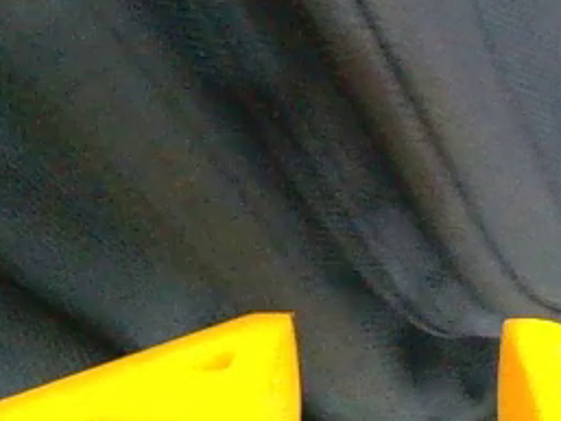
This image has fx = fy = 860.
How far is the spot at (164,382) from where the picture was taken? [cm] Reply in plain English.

The spot at (164,382) is at a depth of 7.9 centimeters.

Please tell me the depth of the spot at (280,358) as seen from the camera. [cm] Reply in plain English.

Seen from the camera, the spot at (280,358) lies at a depth of 8.6 centimeters.

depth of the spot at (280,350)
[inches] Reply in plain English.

The range from the camera to the spot at (280,350) is 3.4 inches.

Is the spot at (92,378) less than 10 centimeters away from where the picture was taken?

Yes.

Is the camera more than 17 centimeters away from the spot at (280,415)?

No.

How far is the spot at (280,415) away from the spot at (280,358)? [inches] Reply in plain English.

Taking depth into account, the spot at (280,415) and the spot at (280,358) are 0.2 inches apart.

